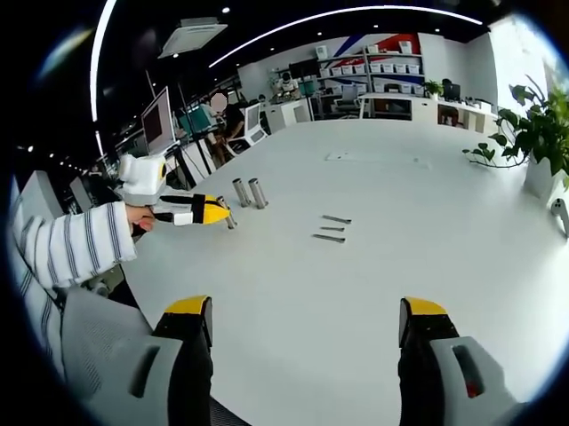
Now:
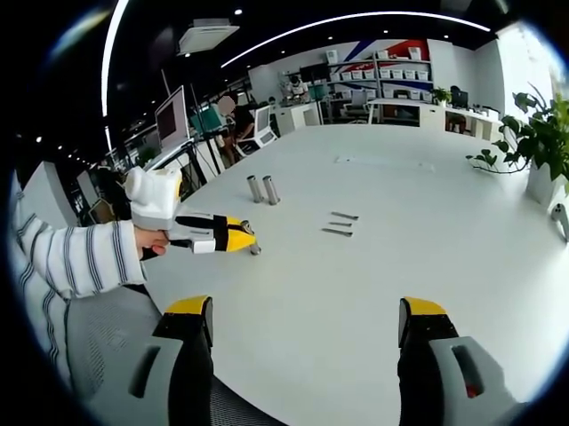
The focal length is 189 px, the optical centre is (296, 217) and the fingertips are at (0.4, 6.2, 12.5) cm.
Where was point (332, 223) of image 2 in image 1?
[324, 228]
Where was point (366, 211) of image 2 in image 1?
[360, 211]
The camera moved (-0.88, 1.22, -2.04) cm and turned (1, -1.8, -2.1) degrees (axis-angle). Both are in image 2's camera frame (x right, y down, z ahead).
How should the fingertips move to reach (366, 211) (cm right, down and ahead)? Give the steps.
Same point in image 1: (360, 211)
Lens distortion: small
Without the rotation = (360, 211) rotated by (-1, 1.8, 2.1) degrees = (367, 217)
Disparity in y = 217 − 211 = 6 px, too small to triangulate
Estimated depth ≈ 33.0 cm
Right of the camera ≈ 13.0 cm
Down from the camera ≈ -1.1 cm
From the fingertips = (right, down, depth) − fingertips = (13.0, -1.1, 33.0) − (0.4, 6.2, 12.5) = (12.6, -7.3, 20.5) cm
If I closed now, would that point be between the fingertips? no
